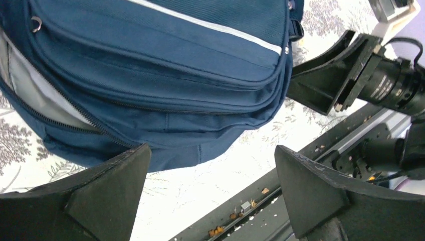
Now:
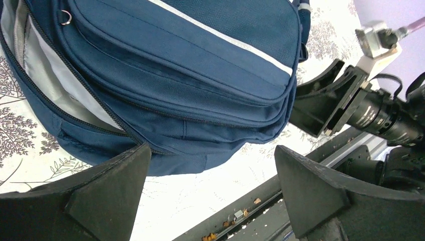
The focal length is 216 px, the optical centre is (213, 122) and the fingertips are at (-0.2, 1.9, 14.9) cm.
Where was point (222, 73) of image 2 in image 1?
[202, 60]
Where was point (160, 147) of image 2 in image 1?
[136, 142]
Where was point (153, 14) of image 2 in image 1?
[121, 8]
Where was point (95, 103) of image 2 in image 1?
[70, 105]
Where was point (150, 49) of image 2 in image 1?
[123, 45]
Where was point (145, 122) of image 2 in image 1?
[126, 119]
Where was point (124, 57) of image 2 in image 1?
[98, 57]
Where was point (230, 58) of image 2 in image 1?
[209, 44]
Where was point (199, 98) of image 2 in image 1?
[180, 88]
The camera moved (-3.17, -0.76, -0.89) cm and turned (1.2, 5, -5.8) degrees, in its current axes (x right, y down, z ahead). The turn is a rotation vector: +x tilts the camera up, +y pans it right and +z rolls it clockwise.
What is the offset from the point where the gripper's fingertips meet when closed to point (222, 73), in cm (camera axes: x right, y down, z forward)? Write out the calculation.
Match in image 1: (202, 60)
Lens distortion: small
With the camera's turn undone = (202, 60) rotated by (-1.2, -5, 5.8) degrees = (189, 63)
Parallax in x = 189 − 222 = -33 px
Pixels from centre = 189 − 213 = -24 px
Depth = (focal length × move right − pixels from centre × move ahead) ÷ parallax = (216 × (-3.17) − (-24) × (-0.89)) ÷ (-33) = (-684.72 − 21.36) ÷ (-33) = -706.08 ÷ (-33) = 21.4 cm
Right of the camera = (x − centre x) × depth ÷ focal length = (222 − 213) × 21.4 ÷ 216 = 0.9 cm
Down from the camera = (y − centre y) × depth ÷ focal length = (73 − 122) × 21.4 ÷ 216 = -4.9 cm
From the fingertips = (right, down, depth) − fingertips = (0.9, -4.9, 21.4) − (-0.2, 1.9, 14.9) = (1.1, -6.8, 6.5) cm
Would the fingertips close on that exact spot? no
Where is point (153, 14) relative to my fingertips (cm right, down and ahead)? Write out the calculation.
Match in image 1: (121, 8)
Lens distortion: small
With the camera's turn undone = (121, 8) rotated by (-1.2, -5, 5.8) degrees = (111, -1)
Parallax in x = 111 − 153 = -42 px
Pixels from centre = 111 − 213 = -102 px
Depth = (focal length × move right − pixels from centre × move ahead) ÷ parallax = (216 × (-3.17) − (-102) × (-0.89)) ÷ (-42) = (-684.72 − 90.78) ÷ (-42) = -775.5 ÷ (-42) = 18.5 cm
Right of the camera ≈ -5.2 cm
Down from the camera ≈ -9.4 cm
From the fingertips = (right, down, depth) − fingertips = (-5.2, -9.4, 18.5) − (-0.2, 1.9, 14.9) = (-5.0, -11.3, 3.6) cm
Would the fingertips close on that exact spot? no
